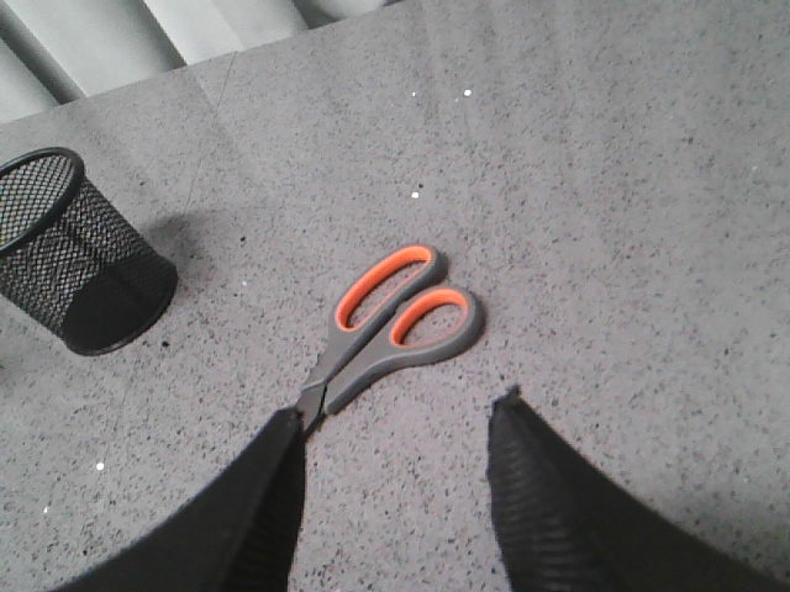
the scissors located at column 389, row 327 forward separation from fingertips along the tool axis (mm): 181
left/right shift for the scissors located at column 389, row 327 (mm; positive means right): -3
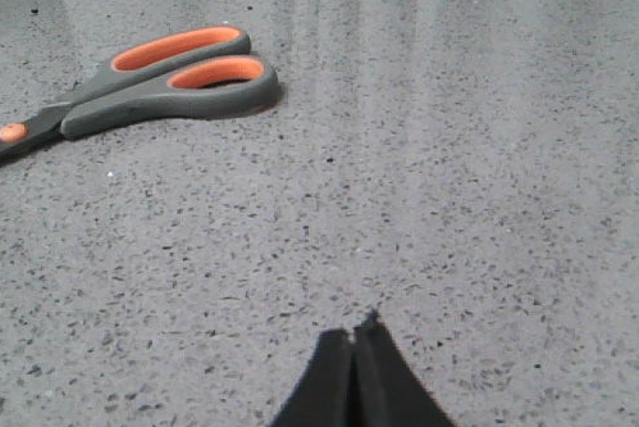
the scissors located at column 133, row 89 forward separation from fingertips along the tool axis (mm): 175
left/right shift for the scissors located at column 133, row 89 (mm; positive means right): -94
